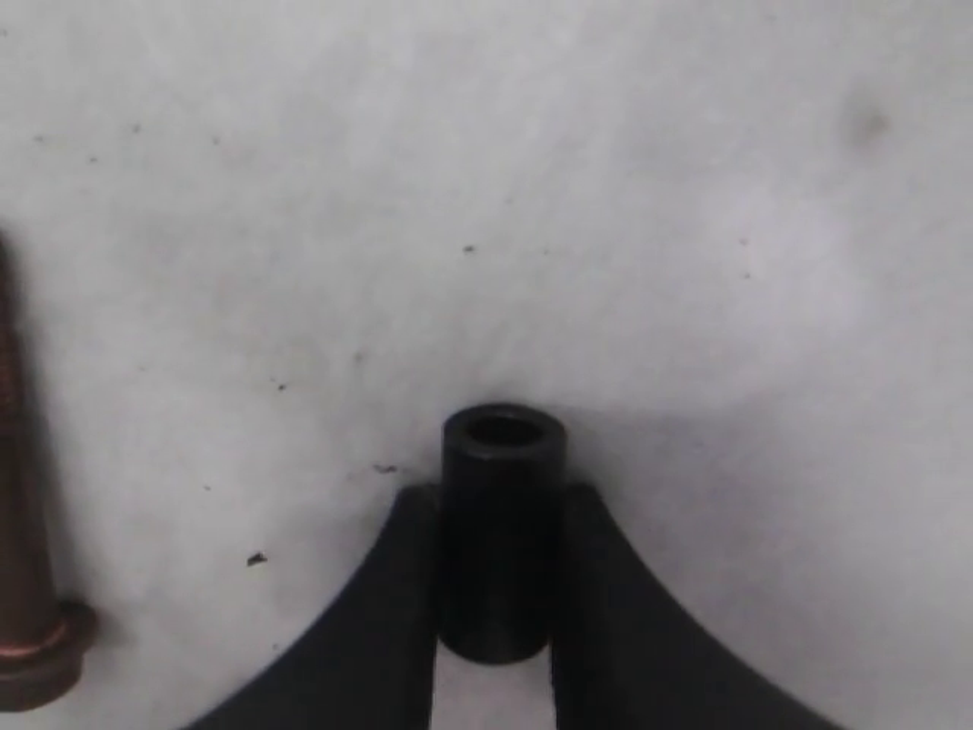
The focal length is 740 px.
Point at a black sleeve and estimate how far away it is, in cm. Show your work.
Location: (503, 533)
Endpoints: (492, 664), (507, 403)
Size in pixels = sqrt((507 - 492)**2 + (664 - 403)**2) = 261 px
Physical size ~ 3.7 cm
Depth = focal length * physical size / size in pixels = 740 * 3.7 / 261 = 10.5 cm
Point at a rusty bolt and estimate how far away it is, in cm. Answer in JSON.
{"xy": [23, 607], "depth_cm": 11.5}
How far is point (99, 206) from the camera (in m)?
0.106
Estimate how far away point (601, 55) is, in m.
0.096
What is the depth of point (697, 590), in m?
0.123
